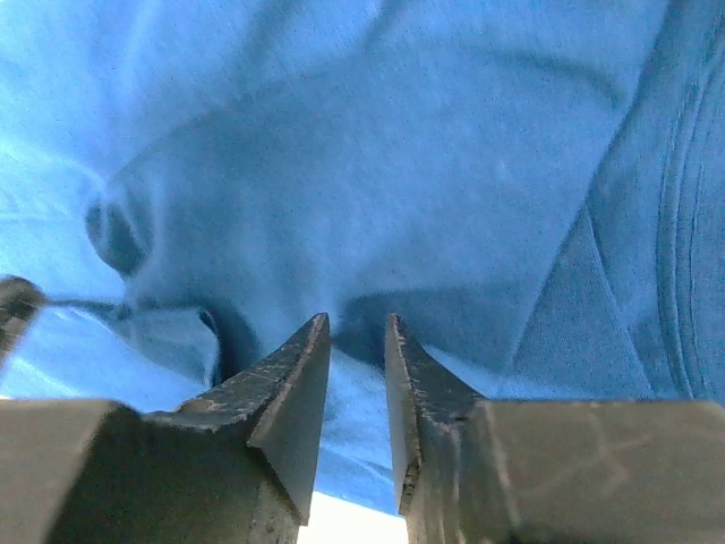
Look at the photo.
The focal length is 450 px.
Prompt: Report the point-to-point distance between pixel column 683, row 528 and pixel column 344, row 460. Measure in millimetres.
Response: about 172 millimetres

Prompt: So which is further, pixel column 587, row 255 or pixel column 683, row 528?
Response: pixel column 587, row 255

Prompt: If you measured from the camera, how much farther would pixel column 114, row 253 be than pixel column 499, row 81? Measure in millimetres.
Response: about 75 millimetres

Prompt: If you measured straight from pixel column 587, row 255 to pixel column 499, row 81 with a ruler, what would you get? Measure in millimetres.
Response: about 52 millimetres

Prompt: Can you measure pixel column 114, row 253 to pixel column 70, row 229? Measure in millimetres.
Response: about 54 millimetres

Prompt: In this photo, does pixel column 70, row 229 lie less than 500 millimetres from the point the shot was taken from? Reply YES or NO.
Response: YES

